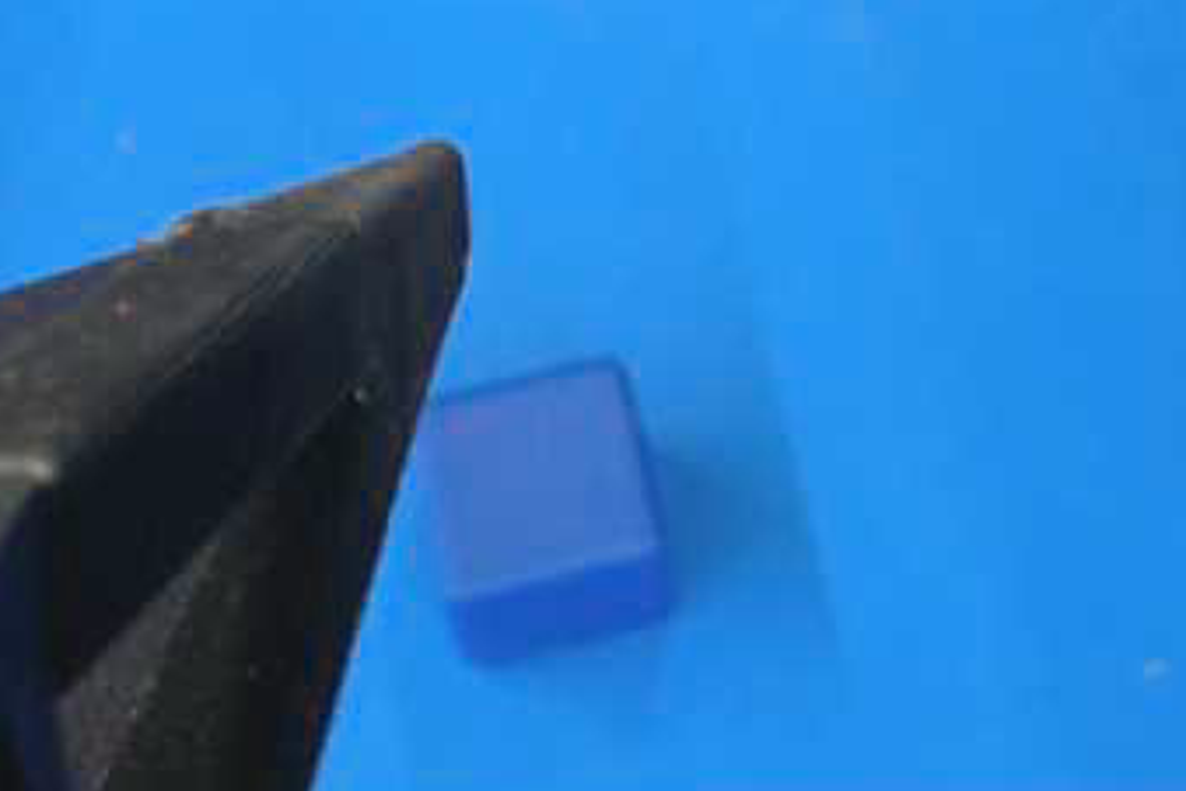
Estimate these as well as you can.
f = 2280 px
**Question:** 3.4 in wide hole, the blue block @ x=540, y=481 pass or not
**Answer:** yep

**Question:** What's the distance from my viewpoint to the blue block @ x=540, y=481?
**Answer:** around 40.4 cm

